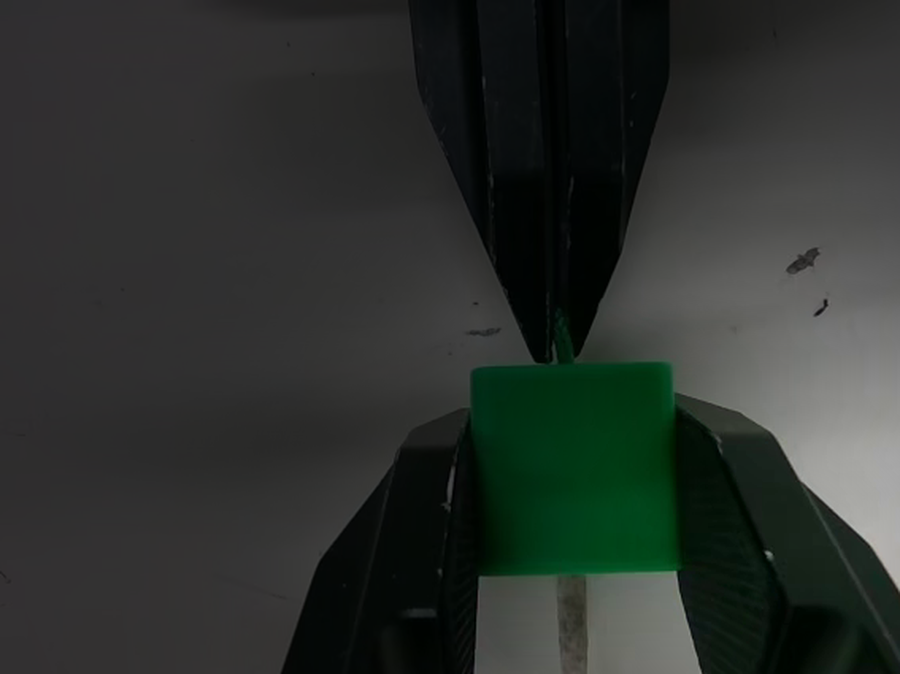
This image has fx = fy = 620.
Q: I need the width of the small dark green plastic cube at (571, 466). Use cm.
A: Approx. 2.6 centimetres.
